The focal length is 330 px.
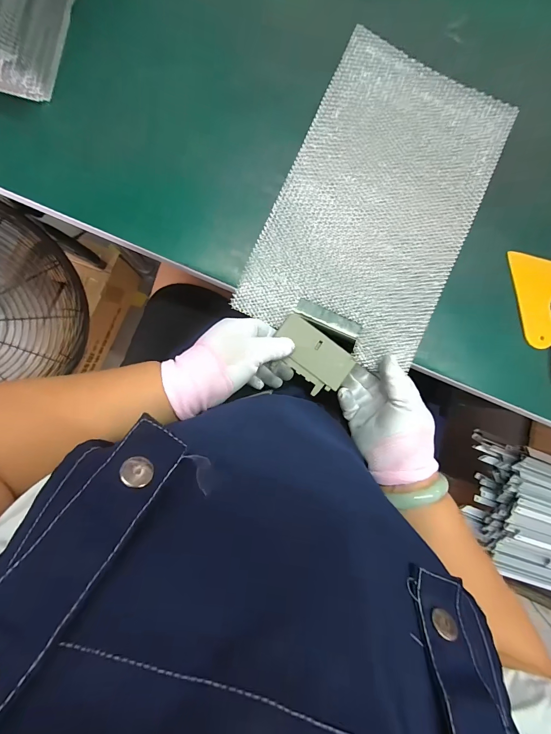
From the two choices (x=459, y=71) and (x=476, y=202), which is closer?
(x=476, y=202)

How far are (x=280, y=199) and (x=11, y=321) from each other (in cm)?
58.8

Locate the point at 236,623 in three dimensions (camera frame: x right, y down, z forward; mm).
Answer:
(-17, 109, 142)

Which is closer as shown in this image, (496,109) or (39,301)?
(496,109)

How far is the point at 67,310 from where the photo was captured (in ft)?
2.434

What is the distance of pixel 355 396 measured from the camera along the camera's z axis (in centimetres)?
36.7

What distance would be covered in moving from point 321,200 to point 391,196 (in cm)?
7.9

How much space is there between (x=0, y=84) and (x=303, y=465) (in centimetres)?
43.0

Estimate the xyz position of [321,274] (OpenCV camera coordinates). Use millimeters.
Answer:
(49, -99, 356)

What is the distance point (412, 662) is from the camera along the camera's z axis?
157 millimetres

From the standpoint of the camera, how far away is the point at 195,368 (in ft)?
0.982

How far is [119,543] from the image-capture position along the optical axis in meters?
0.139

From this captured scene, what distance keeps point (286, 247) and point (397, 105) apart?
0.663 ft

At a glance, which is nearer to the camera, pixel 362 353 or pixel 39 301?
pixel 362 353

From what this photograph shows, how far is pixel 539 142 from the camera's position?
39.6 cm

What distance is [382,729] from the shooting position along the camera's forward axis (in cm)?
13.1

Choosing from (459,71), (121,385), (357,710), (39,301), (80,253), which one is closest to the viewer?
(357,710)

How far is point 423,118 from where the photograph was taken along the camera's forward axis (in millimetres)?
366

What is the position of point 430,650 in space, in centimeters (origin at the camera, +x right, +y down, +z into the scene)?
(7.6, 13.9, 16.3)

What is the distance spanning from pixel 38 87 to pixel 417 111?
391mm

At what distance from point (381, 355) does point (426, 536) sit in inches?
6.90

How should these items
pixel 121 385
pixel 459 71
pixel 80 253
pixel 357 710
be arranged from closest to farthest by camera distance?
pixel 357 710, pixel 121 385, pixel 459 71, pixel 80 253

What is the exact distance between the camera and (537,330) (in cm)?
37.1
